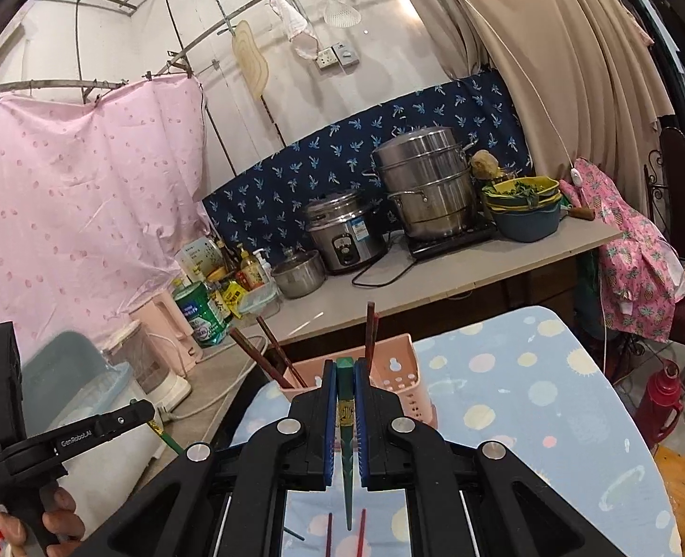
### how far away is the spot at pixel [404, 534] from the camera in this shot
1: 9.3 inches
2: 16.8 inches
1

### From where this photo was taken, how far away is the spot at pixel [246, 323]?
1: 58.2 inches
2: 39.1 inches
2

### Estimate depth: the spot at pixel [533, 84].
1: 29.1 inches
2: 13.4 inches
1

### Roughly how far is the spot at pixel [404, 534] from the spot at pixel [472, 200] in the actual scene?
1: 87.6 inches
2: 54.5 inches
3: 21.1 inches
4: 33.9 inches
4

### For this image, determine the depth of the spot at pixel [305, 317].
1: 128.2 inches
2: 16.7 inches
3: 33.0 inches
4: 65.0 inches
3

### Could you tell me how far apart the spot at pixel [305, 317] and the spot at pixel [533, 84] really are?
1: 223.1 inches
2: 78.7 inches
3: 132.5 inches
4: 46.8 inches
4

